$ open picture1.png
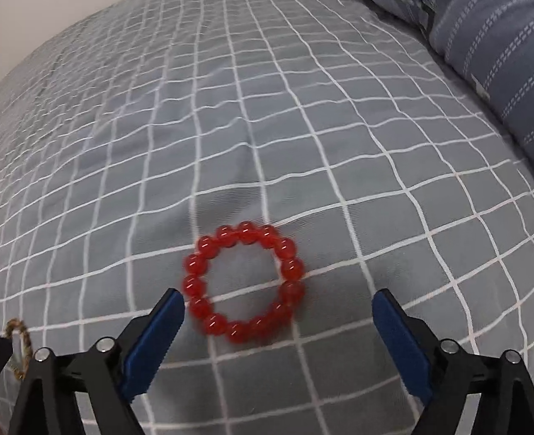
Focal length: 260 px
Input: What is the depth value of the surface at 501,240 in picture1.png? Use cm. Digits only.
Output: 12.5
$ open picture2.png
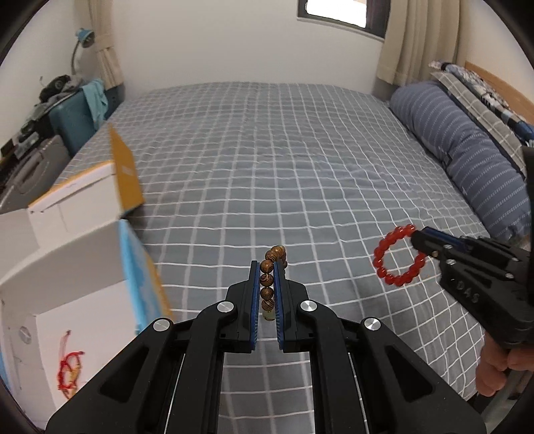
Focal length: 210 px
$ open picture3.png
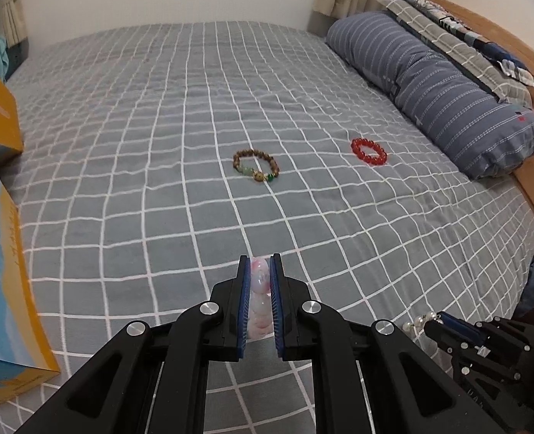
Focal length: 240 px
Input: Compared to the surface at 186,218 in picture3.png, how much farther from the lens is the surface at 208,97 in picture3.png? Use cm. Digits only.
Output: 19.4
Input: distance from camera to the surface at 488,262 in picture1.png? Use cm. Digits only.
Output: 11.9
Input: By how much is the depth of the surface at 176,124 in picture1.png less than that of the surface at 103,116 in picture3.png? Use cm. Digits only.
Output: 11.1
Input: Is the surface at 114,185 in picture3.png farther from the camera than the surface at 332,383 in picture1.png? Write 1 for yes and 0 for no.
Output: 1
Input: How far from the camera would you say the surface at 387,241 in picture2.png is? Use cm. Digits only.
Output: 18.6
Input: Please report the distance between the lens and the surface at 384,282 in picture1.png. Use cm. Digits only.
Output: 13.1
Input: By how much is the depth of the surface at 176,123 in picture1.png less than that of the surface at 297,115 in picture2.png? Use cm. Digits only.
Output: 50.0
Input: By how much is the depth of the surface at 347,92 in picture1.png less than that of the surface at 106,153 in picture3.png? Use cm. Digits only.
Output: 5.2
